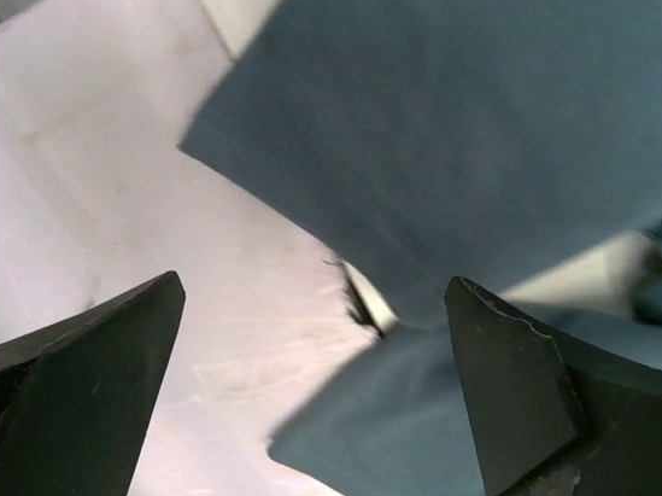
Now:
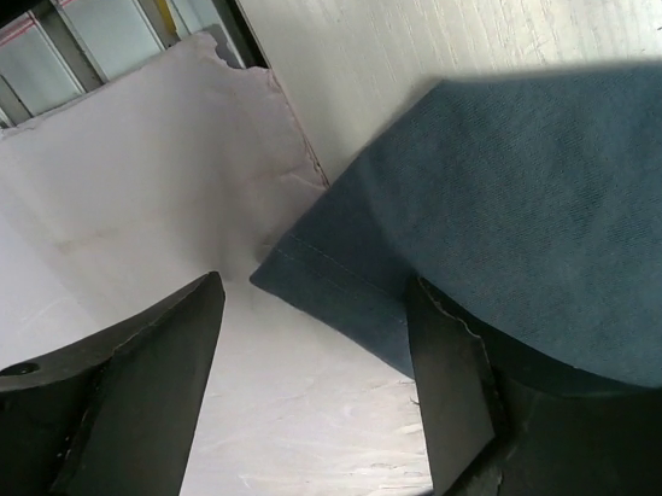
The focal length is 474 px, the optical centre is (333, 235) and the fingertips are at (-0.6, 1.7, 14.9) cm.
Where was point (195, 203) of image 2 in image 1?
[131, 83]
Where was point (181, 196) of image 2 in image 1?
[119, 78]
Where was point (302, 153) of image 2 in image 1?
[210, 34]
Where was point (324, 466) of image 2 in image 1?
[262, 344]
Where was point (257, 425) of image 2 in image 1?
[200, 305]
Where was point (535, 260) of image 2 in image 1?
[395, 110]
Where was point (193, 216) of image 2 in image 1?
[129, 95]
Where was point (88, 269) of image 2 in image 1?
[51, 158]
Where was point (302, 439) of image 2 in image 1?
[239, 316]
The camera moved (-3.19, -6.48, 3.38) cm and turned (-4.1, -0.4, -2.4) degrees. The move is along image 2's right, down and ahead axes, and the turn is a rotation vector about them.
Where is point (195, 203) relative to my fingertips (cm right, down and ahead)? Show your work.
In image 1: (131, 83)
Lens distortion: small
Without the rotation = (131, 83) rotated by (4.1, 0.4, 2.4) degrees = (137, 37)
Disparity in y = 37 - 203 = -166 px
Pixels from centre = 37 - 235 = -198 px
Depth = (focal length * move down - pixels from centre * move ahead) / disparity = (474 * (-6.48) - (-198) * 3.38) / (-166) = (-3071.52 - (-669.24)) / (-166) = -2402.28 / (-166) = 14.5 cm
Right of the camera = (x - centre x) * depth / focal length = (195 - 333) * 14.5 / 474 = -4.2 cm
Down from the camera = (y - centre y) * depth / focal length = (203 - 235) * 14.5 / 474 = -1.0 cm
Offset = (right, down, depth) - fingertips = (-4.2, -1.0, 14.5) - (-0.6, 1.7, 14.9) = (-3.6, -2.7, -0.4) cm
Would closing now pinch that exact spot? no
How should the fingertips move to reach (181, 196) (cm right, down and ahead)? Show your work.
In image 1: (119, 78)
Lens distortion: small
Without the rotation = (119, 78) rotated by (4.1, 0.4, 2.4) degrees = (125, 31)
Disparity in y = 31 - 196 = -165 px
Pixels from centre = 31 - 235 = -204 px
Depth = (focal length * move down - pixels from centre * move ahead) / disparity = (474 * (-6.48) - (-204) * 3.38) / (-165) = (-3071.52 - (-689.52)) / (-165) = -2382 / (-165) = 14.4 cm
Right of the camera = (x - centre x) * depth / focal length = (181 - 333) * 14.4 / 474 = -4.6 cm
Down from the camera = (y - centre y) * depth / focal length = (196 - 235) * 14.4 / 474 = -1.2 cm
Offset = (right, down, depth) - fingertips = (-4.6, -1.2, 14.4) - (-0.6, 1.7, 14.9) = (-4.0, -2.9, -0.5) cm
Would closing now pinch that exact spot? no
